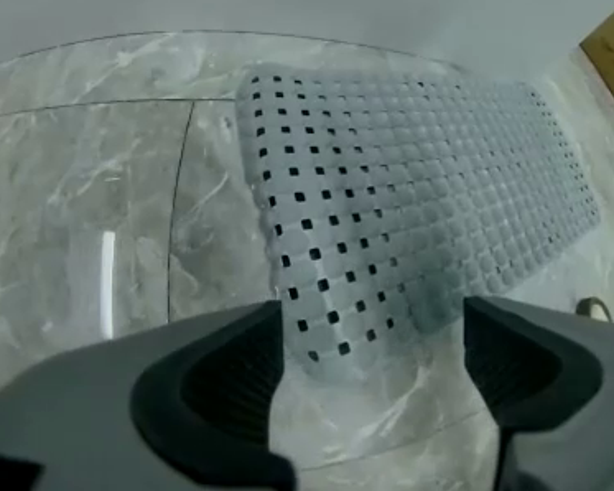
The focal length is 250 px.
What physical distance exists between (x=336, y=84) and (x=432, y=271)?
27.6cm

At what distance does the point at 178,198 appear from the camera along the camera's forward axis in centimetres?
25.8

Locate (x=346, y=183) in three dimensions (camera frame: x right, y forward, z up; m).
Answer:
(0.043, 0.271, 0.069)

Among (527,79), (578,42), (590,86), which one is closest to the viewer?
(578,42)

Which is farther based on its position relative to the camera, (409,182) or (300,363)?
(409,182)

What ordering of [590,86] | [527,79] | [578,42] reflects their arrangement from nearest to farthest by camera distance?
[578,42], [527,79], [590,86]

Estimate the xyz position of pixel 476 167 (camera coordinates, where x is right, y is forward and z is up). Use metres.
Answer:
(0.247, 0.295, 0.108)

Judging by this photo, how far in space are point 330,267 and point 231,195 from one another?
0.413 feet

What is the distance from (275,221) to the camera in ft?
0.85

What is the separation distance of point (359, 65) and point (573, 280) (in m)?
0.52

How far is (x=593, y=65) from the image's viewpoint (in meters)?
0.49

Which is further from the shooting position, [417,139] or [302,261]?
[417,139]

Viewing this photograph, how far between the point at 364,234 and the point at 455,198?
0.459 ft

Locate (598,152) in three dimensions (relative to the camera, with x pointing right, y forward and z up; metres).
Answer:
(0.789, 0.352, 0.211)

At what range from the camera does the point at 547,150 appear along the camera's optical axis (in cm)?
32.1

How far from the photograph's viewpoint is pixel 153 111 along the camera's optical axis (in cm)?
26.9

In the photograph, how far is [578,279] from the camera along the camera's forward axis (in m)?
0.28

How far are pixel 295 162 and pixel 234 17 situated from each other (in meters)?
0.25

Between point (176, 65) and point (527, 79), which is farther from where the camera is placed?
point (527, 79)

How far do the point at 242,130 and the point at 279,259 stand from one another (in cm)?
15.2

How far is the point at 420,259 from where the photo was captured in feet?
0.87

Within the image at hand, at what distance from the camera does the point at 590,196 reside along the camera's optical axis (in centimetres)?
31.6

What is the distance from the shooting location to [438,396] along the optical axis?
24.4cm
